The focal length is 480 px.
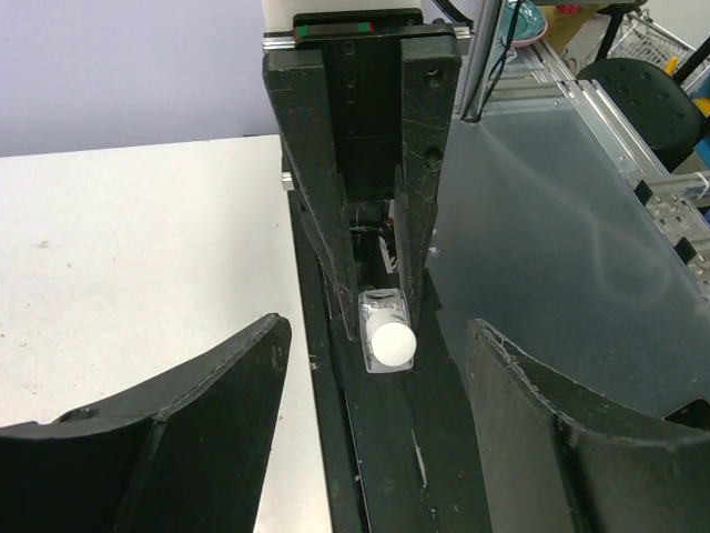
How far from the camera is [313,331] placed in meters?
0.58

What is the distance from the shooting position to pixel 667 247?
673mm

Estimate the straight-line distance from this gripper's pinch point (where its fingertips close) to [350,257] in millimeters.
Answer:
64

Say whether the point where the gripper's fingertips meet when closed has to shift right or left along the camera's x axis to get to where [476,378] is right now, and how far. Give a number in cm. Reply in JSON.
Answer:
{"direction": "right", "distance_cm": 2.6}

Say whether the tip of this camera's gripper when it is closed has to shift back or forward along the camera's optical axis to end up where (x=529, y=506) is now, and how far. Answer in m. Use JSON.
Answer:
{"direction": "back", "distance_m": 0.073}

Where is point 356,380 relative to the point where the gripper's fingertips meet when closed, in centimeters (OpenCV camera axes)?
(-0.3, 11.0, 39.5)

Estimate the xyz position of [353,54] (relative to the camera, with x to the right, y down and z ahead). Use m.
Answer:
(0.000, -0.079, 0.181)

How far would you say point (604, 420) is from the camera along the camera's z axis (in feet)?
0.22

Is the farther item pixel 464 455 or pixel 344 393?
pixel 344 393

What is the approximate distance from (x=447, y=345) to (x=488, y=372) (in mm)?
476

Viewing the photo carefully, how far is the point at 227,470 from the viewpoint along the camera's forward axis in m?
0.10

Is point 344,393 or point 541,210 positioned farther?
point 541,210

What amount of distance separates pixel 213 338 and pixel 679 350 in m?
0.58

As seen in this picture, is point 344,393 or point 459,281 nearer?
point 344,393

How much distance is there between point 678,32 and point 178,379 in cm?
281.6

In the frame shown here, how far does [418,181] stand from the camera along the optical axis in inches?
7.76

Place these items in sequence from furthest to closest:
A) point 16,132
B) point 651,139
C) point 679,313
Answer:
point 651,139 → point 16,132 → point 679,313

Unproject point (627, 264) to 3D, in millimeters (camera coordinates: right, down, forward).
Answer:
(388, -3, 653)

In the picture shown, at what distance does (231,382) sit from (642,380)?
59.4 centimetres

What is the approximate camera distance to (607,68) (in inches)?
42.37

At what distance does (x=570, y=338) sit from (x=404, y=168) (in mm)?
478

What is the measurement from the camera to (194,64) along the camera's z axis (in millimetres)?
733

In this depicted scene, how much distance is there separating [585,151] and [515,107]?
153 mm

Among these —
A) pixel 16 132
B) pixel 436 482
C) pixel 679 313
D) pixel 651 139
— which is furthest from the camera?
pixel 651 139

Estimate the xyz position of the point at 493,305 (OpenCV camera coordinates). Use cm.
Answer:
(17.9, 5.1, 60.8)

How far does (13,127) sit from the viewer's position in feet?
2.50

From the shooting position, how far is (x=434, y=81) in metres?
0.18
